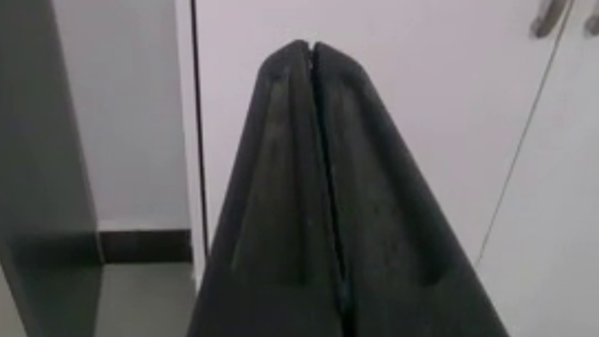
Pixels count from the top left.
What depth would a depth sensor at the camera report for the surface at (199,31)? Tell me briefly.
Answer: Maybe 20.0 inches.
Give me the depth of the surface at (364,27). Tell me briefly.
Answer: Looks like 20.5 inches.
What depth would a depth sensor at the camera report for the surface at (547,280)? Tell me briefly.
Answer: About 31.2 inches from the camera.
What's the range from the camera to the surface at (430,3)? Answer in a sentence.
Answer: The surface at (430,3) sits about 20.1 inches away.
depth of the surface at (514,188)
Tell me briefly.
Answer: Somewhere near 26.5 inches.
